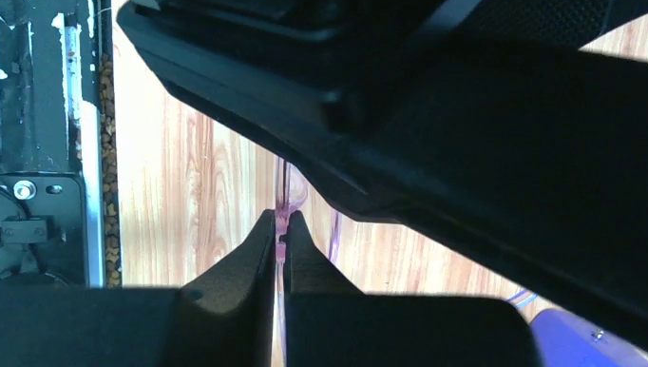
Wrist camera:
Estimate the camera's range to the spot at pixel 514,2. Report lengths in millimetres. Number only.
82
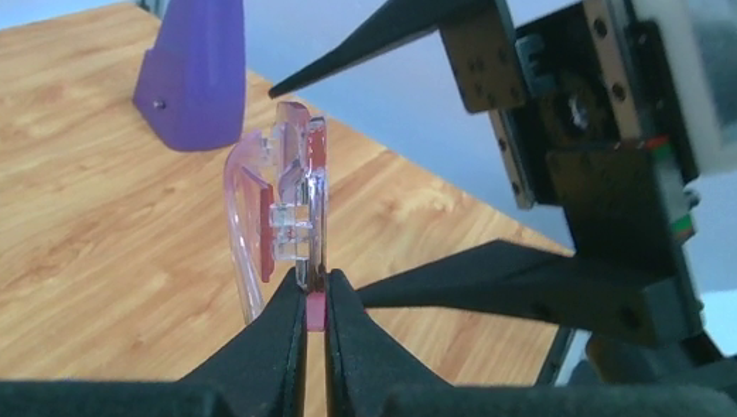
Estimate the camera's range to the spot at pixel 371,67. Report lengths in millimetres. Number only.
766
